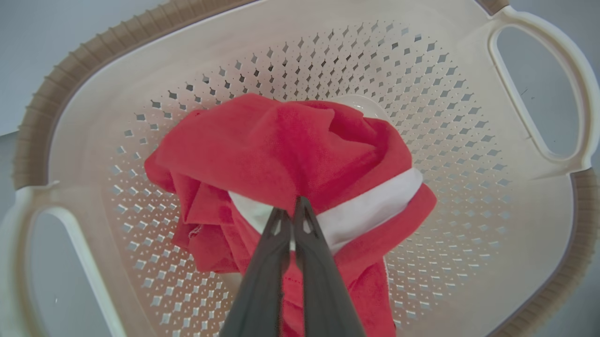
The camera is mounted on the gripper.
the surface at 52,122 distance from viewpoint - 97mm
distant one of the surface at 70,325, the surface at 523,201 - the surface at 70,325
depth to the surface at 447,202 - 196mm
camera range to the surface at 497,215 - 156mm
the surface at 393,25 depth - 165mm
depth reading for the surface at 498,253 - 144mm
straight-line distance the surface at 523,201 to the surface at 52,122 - 263mm
